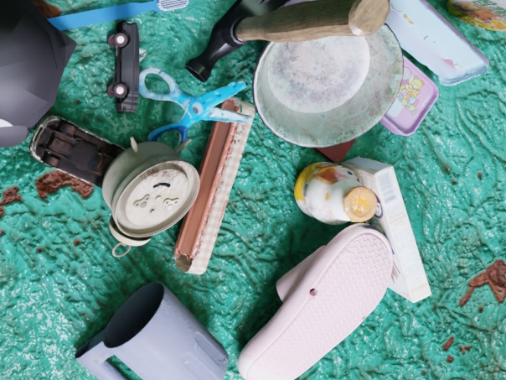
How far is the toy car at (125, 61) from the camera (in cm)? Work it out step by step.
Endpoints: (124, 20), (122, 113)
Actual size ~ 9.3 cm
Size in the image = sqrt((124 - 122)**2 + (113 - 20)**2) = 93 px
Focal length ~ 770 px
Depth = focal length * actual size / size in the image = 770 * 9.3 / 93 = 77.0 cm
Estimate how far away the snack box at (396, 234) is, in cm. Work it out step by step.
Endpoints: (365, 157), (419, 301)
Actual size ~ 16.8 cm
Size in the image = sqrt((419 - 365)**2 + (301 - 157)**2) = 154 px
Depth = focal length * actual size / size in the image = 770 * 16.8 / 154 = 84.0 cm
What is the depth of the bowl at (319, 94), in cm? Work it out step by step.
Endpoints: (252, 83), (400, 83)
Actual size ~ 15.2 cm
Size in the image = 400 - 252 = 148 px
Depth = focal length * actual size / size in the image = 770 * 15.2 / 148 = 79.1 cm
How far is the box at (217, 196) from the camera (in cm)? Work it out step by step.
Endpoints: (239, 99), (185, 272)
Actual size ~ 18.6 cm
Size in the image = sqrt((239 - 185)**2 + (272 - 99)**2) = 181 px
Depth = focal length * actual size / size in the image = 770 * 18.6 / 181 = 79.1 cm
